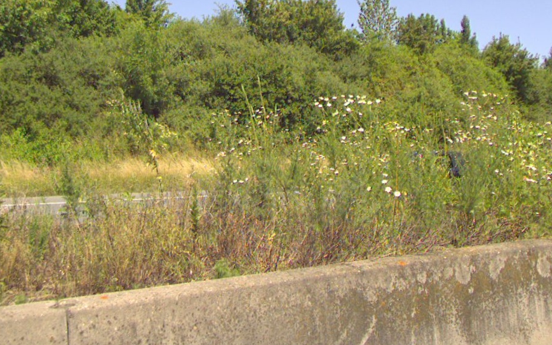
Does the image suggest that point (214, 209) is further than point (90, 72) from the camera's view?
No

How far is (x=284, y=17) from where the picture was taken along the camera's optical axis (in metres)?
35.1

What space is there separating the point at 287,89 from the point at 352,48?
33.8ft

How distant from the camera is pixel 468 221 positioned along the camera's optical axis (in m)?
4.15

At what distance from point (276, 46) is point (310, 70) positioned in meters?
2.90

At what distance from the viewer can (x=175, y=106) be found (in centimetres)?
2834

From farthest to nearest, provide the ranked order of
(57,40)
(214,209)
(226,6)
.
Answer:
(226,6)
(57,40)
(214,209)

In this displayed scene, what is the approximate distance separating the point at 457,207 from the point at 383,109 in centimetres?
3207

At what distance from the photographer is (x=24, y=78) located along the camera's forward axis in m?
24.2

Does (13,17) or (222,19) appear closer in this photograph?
(13,17)

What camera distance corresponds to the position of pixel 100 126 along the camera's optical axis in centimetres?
2565

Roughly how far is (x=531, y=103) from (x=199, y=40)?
30.1 metres

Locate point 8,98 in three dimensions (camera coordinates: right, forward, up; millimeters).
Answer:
(-10873, 22863, 2836)

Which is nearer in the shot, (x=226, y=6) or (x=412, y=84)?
(x=226, y=6)

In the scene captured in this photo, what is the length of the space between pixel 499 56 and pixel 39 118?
124 feet

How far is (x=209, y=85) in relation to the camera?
29936mm

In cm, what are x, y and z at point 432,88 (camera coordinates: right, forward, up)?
(947, 3804, 500)

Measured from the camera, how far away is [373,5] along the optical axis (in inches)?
2222

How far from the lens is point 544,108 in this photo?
169 ft

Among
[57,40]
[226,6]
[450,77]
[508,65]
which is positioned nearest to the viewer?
[57,40]

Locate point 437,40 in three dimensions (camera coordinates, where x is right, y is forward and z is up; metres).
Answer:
(12.04, 46.53, 9.64)

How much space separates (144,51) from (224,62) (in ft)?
15.6

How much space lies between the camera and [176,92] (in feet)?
95.3
